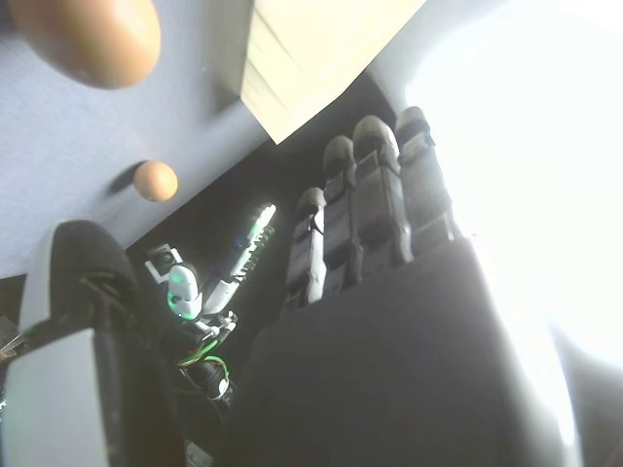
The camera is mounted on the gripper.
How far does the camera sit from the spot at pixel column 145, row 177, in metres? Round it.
Its depth is about 0.34 metres.
